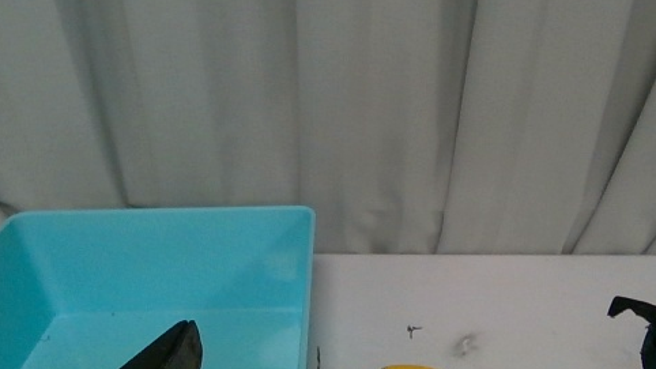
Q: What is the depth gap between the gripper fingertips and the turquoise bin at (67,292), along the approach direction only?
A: 0.290 meters
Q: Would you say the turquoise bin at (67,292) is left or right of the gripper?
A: left
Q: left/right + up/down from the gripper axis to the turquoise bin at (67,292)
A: left by 0.261 meters, down by 0.223 meters
